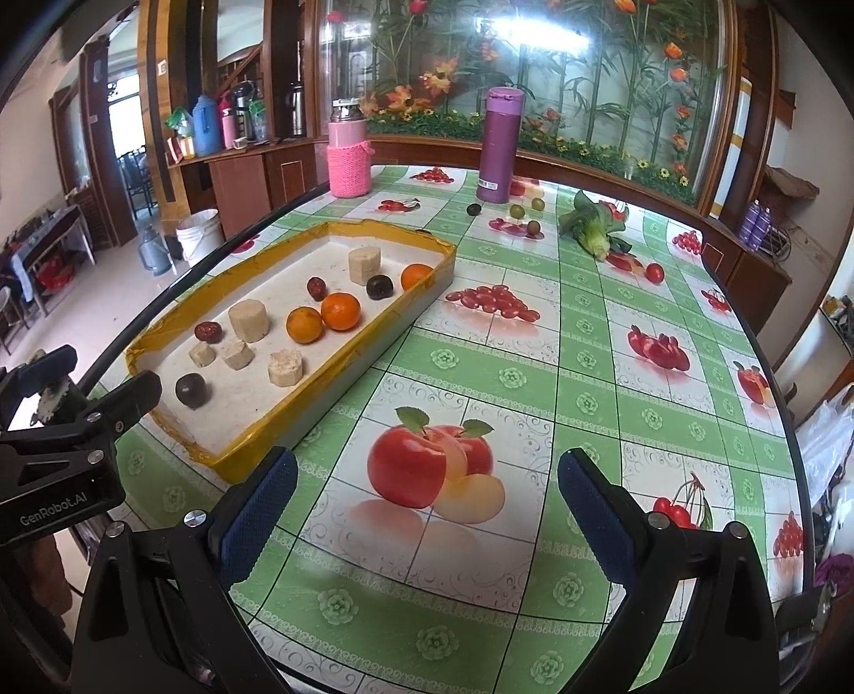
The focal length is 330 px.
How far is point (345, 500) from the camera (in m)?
0.184
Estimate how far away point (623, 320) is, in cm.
32.5
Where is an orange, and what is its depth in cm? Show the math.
Position in the image: (339, 309)
Edges: (320, 312), (360, 312)
Apparent size = 360 - 320 = 40 px
Actual size: about 3.5 cm
Depth = focal length * actual size / apparent size = 330 * 3.5 / 40 = 28.9 cm
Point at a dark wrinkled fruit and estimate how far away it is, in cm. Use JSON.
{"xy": [191, 388], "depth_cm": 20.7}
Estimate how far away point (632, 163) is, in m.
0.997
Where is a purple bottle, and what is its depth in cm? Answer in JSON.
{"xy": [505, 102], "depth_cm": 40.8}
